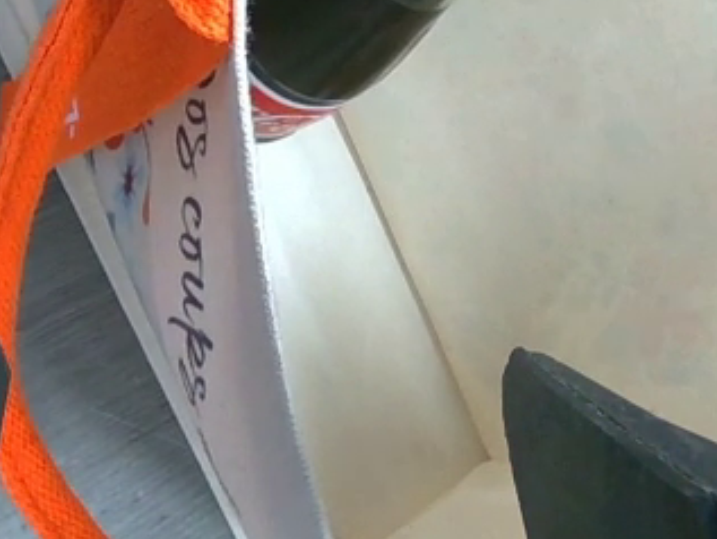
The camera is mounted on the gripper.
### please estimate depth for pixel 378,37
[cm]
about 21.8 centimetres

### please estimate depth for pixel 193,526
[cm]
about 37.8 centimetres

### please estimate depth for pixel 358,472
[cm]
about 41.4 centimetres

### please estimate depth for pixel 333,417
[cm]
about 41.3 centimetres

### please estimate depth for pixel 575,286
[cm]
about 37.5 centimetres

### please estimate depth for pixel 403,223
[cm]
about 42.2 centimetres

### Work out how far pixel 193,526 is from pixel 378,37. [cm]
about 24.3 centimetres

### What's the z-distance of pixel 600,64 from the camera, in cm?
about 33.2 centimetres

